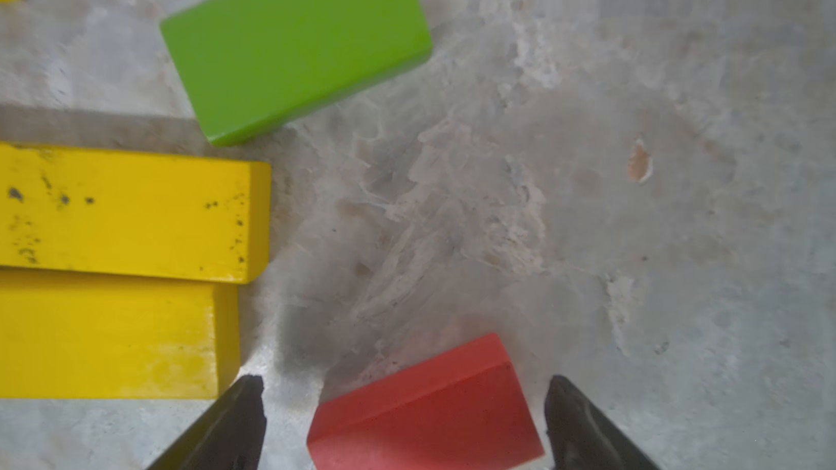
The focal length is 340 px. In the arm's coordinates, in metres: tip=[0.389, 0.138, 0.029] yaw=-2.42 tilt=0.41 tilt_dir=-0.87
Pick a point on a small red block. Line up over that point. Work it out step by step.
Small red block: pixel (426, 416)
Going straight down, the gripper lands at: (401, 386)
Gap right in the image ≈ 0.006 m
Gap up in the image ≈ -0.005 m
Image right, in the arm's axes = (cos(yaw), sin(yaw)) = (cos(-2.42), sin(-2.42)) = (-0.751, -0.661)
Image up, in the arm's axes = (-sin(yaw), cos(yaw)) = (0.661, -0.751)
Move = gap right × image right + gap up × image up = 0.006 × (-0.751, -0.661) + (-0.005) × (0.661, -0.751) = (-0.008, 0.000) m
Goal = tip + move = (0.389, 0.138) + (-0.008, 0.000) = (0.381, 0.138) m
Distance to move = √((-0.008)² + 0.000²) = 0.008 m
Lined up before moving (within 0.02 m)? 0.008 < 0.02, so yes
